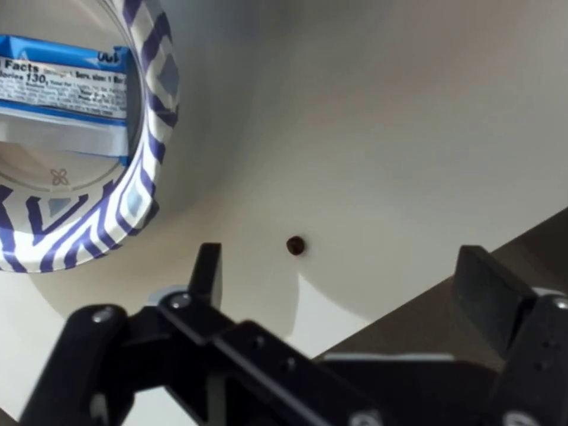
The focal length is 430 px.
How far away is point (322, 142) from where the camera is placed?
0.195 m

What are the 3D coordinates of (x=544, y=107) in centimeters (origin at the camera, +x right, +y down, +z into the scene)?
(10.5, -4.3, 18.4)

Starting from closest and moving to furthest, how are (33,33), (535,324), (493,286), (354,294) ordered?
1. (535,324)
2. (493,286)
3. (33,33)
4. (354,294)

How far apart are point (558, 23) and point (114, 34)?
17.6 centimetres

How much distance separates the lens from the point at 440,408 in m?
0.084

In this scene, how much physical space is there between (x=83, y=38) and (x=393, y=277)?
0.179 meters

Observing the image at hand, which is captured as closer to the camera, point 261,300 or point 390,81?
point 390,81

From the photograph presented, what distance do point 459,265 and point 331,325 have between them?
0.085m

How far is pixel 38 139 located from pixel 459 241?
0.619ft

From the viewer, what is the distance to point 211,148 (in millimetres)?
199

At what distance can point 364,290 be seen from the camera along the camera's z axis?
21.8cm

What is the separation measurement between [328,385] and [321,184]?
132 mm

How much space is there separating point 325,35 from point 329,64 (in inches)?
0.46

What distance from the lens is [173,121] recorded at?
163 mm

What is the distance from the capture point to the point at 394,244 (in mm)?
209

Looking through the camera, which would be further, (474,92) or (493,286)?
(474,92)

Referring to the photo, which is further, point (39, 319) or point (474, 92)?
point (39, 319)

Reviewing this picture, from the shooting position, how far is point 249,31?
0.594 feet

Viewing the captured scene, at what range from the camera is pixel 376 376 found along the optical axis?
9.2cm

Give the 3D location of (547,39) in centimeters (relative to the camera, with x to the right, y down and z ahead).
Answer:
(10.1, -6.7, 17.5)

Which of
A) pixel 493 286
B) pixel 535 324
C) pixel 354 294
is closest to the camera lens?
pixel 535 324

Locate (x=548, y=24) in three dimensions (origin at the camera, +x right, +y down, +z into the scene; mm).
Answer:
(100, -72, 174)

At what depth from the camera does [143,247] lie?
8.59 inches
